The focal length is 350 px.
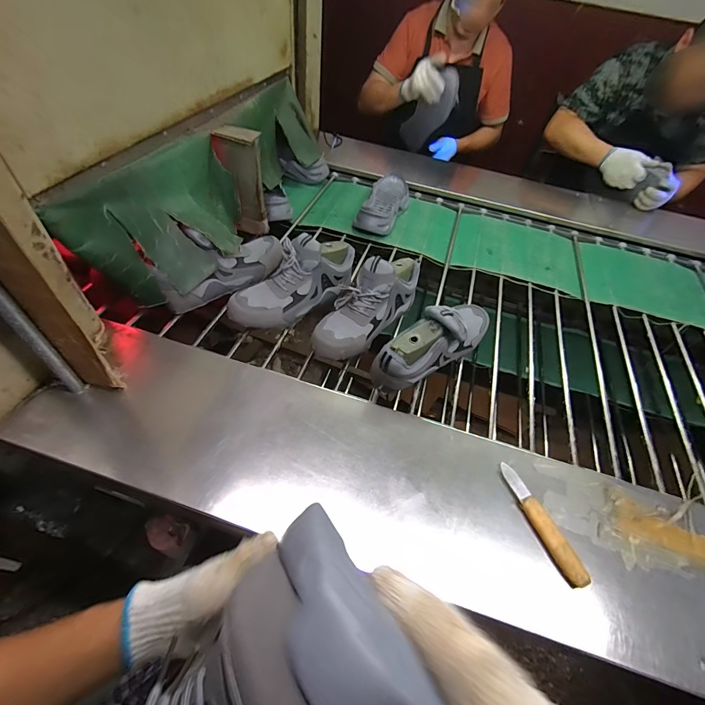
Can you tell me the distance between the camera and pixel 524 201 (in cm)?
128.6

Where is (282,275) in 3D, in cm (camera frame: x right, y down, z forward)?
(-13.5, -14.8, 67.3)

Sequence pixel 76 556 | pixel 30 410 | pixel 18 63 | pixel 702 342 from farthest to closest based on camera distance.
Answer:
pixel 76 556
pixel 702 342
pixel 30 410
pixel 18 63

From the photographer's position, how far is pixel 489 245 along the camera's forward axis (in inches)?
38.21

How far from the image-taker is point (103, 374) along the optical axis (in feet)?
1.668

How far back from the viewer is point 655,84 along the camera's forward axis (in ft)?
3.496

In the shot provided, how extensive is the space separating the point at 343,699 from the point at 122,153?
2.369ft

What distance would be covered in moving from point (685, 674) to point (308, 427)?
1.729ft

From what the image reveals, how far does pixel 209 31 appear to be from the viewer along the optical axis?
65.3 centimetres

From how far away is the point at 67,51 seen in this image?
0.445 m

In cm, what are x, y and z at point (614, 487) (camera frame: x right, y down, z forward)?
(39.6, 20.5, 53.0)

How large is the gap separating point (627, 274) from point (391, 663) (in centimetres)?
116.9

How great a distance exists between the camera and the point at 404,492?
49.6 cm

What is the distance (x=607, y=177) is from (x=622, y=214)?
5.20 inches

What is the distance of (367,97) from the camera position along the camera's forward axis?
1.328m

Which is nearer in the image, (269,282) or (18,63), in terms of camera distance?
(18,63)

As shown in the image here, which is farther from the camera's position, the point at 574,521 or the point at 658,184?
the point at 658,184

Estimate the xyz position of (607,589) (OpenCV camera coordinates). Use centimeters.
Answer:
(32.2, 30.0, 44.3)

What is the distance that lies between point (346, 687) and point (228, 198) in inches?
34.40

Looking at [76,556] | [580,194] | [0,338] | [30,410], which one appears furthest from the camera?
[580,194]

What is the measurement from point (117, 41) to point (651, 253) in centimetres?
132.8

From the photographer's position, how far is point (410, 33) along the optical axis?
3.955 ft

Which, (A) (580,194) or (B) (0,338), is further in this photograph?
(A) (580,194)
